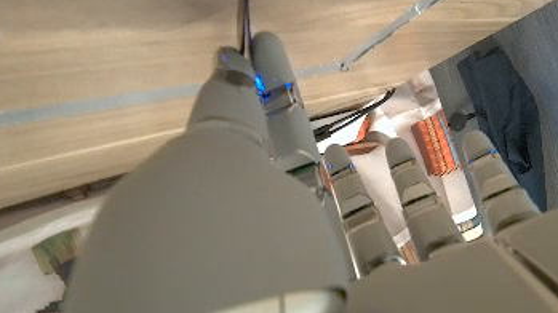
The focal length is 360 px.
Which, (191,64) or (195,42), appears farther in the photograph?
(191,64)

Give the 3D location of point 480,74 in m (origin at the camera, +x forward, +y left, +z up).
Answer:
(1.414, -0.862, 0.325)

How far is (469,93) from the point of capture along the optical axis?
1512 mm

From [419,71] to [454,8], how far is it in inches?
8.02

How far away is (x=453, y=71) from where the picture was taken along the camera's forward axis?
1575mm

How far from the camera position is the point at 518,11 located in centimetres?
32.4

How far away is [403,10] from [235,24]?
11.5cm

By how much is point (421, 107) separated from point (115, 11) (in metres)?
0.555

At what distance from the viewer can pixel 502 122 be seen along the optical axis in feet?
4.557

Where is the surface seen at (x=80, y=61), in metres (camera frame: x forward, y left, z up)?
(0.168, 0.081, 0.036)

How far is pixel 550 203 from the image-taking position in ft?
4.600

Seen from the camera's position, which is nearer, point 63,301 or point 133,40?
point 133,40

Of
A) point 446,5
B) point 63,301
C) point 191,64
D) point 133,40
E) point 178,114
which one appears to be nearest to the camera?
point 133,40

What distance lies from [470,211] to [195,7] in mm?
626

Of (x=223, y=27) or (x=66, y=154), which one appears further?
(x=66, y=154)

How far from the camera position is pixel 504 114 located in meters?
1.381

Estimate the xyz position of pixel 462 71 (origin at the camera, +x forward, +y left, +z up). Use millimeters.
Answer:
(1516, -836, 358)

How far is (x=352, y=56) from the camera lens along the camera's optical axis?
0.941 feet

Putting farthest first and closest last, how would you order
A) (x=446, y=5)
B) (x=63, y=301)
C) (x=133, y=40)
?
(x=63, y=301)
(x=446, y=5)
(x=133, y=40)

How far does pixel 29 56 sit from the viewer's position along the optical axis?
0.153 m

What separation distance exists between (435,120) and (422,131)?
0.029 m

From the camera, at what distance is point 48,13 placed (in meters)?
0.132

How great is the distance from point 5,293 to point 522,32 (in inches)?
64.72
